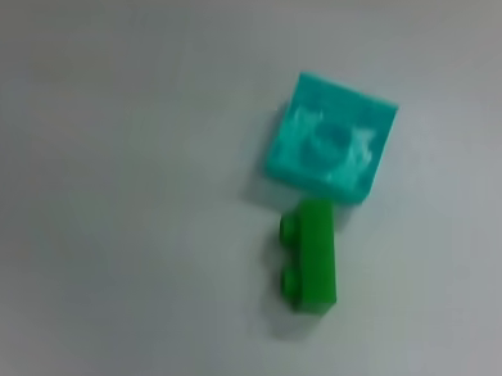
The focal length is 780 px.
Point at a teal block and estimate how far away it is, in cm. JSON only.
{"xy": [333, 132], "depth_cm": 23.4}
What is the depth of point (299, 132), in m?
0.233
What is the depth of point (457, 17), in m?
0.259
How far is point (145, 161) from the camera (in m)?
0.236
